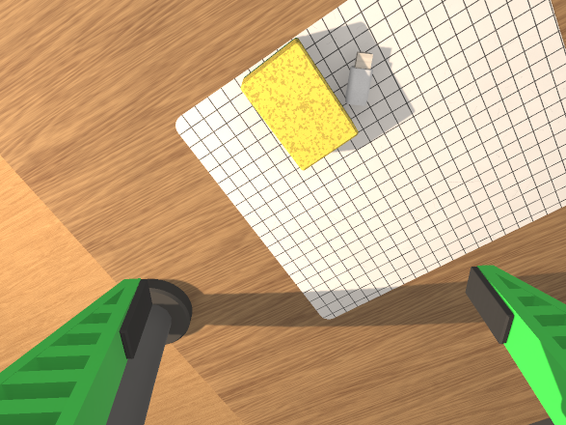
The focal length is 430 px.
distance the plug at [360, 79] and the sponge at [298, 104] 2.5 in
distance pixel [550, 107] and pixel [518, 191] 3.5 in
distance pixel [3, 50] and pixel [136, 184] 6.5 in
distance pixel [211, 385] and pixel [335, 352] 7.1 in
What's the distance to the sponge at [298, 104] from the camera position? 15.0 in
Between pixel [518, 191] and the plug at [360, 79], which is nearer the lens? the plug at [360, 79]
